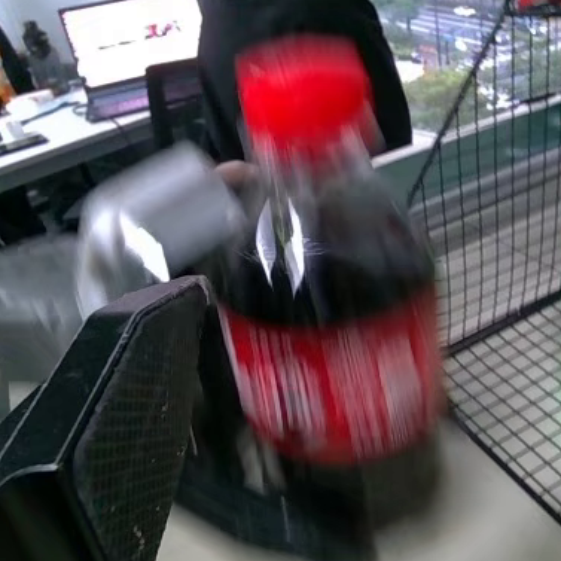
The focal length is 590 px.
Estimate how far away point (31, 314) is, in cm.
22.1
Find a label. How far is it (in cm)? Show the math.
Position in the image: (348, 393)
Edge pixels: (239, 388), (440, 371)
Span in pixels = sqrt((440 - 239)**2 + (388 - 371)**2) = 202 px
Physical span ~ 4.8 cm
Distance from the camera = focal length * physical span / span in pixels = 590 * 4.8 / 202 = 14.0 cm
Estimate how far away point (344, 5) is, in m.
0.832
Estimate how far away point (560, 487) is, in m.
0.289
